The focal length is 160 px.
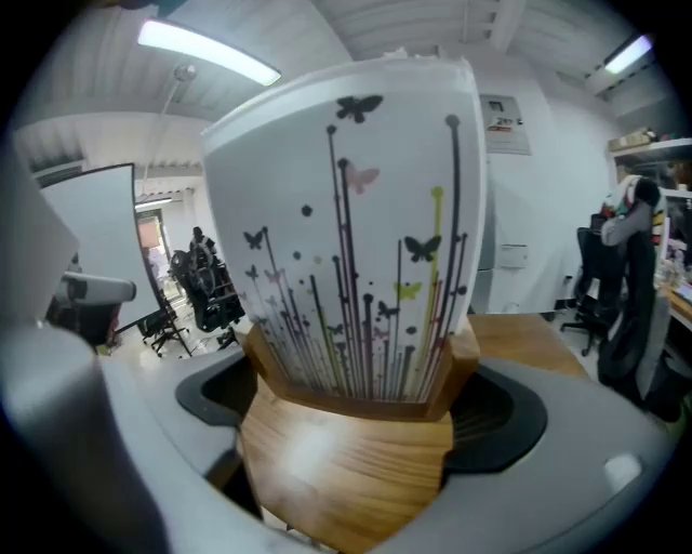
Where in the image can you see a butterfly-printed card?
[346, 216]

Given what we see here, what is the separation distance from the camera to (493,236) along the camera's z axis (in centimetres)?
86.9

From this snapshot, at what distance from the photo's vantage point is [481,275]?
0.967m
